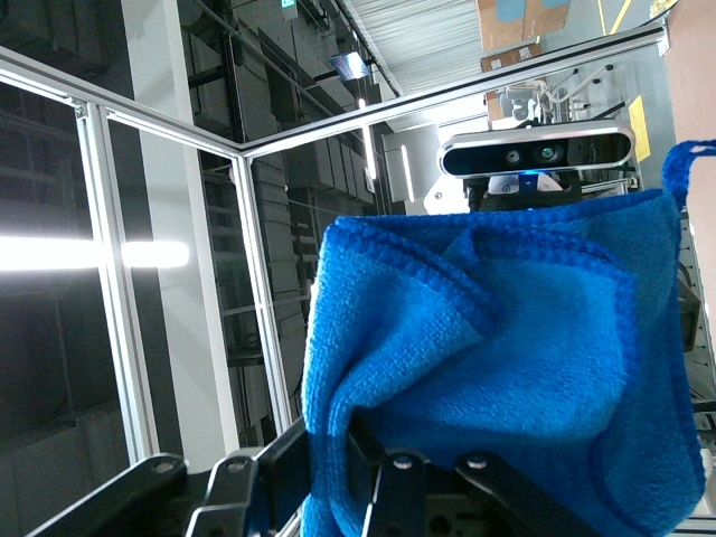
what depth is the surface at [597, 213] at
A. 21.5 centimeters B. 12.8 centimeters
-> B.
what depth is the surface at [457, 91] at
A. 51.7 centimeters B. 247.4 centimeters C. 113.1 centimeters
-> C.
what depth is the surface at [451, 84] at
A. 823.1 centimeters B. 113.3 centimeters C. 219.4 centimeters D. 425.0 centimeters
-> B.
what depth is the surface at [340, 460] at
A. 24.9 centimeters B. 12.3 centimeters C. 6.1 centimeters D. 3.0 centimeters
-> B.
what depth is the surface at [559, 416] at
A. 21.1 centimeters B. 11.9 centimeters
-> B.
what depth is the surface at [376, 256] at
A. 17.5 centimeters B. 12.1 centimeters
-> B.
